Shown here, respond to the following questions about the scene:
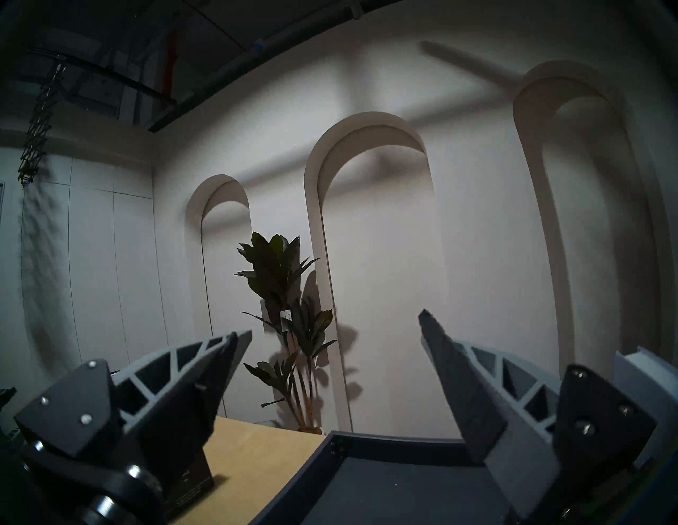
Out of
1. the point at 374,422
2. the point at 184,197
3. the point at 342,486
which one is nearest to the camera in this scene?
the point at 342,486

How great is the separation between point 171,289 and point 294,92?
6.530ft

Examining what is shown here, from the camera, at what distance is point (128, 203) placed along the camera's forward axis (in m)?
2.129

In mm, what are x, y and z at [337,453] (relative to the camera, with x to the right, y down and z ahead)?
(3, 371, 467)

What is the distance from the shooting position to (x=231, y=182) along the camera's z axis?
2.233 metres

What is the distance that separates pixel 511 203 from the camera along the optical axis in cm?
121.6

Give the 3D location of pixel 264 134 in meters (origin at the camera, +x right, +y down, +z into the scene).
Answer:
(-0.529, -0.968, 1.856)

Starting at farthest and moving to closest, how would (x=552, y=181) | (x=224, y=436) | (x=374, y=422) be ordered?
(x=374, y=422) > (x=552, y=181) > (x=224, y=436)

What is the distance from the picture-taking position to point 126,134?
2.116 m

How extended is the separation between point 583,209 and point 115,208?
3432 mm

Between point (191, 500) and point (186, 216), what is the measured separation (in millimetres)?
2268

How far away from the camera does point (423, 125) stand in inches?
55.02

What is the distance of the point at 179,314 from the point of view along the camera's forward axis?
222.9 centimetres

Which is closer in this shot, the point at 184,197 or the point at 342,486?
the point at 342,486

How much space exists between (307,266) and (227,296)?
1080 mm

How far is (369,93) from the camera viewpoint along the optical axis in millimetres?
1531

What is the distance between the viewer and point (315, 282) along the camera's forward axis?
1670 mm

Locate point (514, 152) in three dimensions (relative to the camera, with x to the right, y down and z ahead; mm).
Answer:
(922, -574, 1206)

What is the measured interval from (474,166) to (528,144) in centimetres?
43.3

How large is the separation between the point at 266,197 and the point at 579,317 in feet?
6.902

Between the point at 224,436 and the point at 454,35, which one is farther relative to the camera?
the point at 454,35

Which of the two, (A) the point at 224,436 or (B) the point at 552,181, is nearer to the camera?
(A) the point at 224,436

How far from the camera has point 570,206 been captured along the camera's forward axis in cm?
123.9
